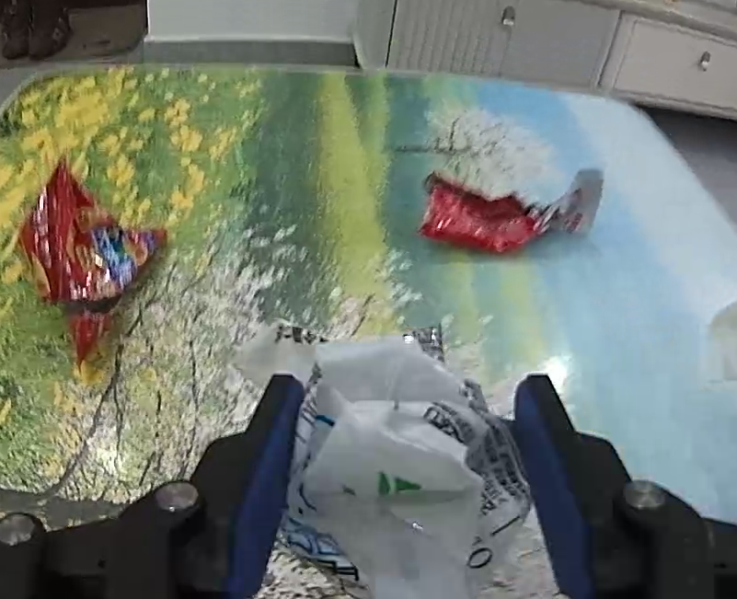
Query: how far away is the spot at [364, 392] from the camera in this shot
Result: The spot at [364, 392] is at a depth of 0.115 meters.
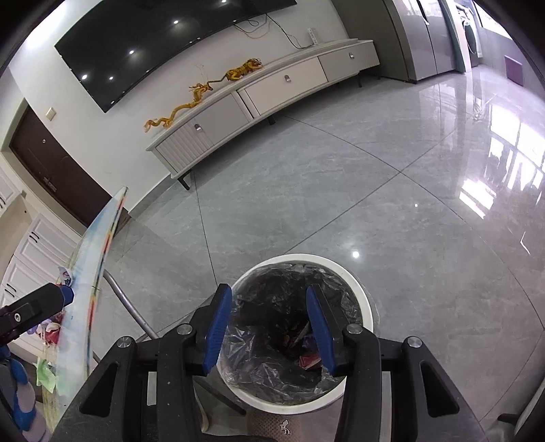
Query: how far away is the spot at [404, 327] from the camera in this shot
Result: The spot at [404, 327] is at a depth of 0.408 meters.
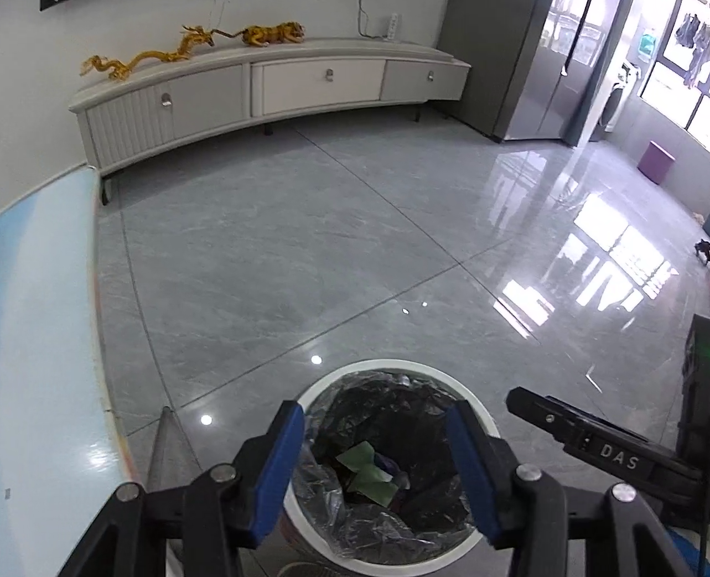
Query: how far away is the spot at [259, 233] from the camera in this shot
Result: The spot at [259, 233] is at a depth of 0.928 meters.
